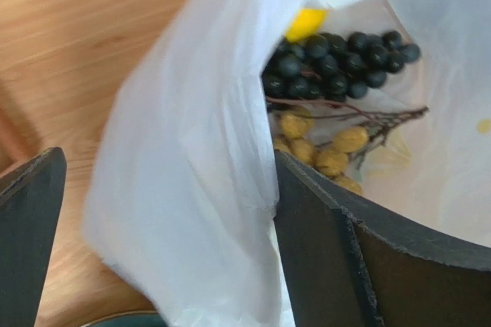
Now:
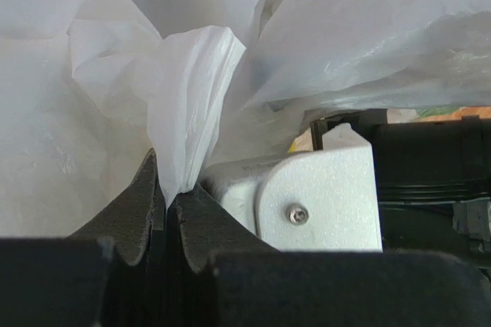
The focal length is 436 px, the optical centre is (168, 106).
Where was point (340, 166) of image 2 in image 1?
moved
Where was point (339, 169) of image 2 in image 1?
moved
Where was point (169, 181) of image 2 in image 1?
moved
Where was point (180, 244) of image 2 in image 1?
on the gripper
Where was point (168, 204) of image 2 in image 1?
on the gripper
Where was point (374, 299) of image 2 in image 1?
on the gripper
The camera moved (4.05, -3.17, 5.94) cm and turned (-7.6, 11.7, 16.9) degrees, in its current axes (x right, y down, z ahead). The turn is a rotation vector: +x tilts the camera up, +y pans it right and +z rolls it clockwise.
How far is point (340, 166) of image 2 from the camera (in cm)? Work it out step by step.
Same point in image 1: it moved, so can't triangulate
Estimated depth ≈ 11.9 cm
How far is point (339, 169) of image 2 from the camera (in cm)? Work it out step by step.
Same point in image 1: it moved, so can't triangulate
Estimated depth ≈ 11.9 cm
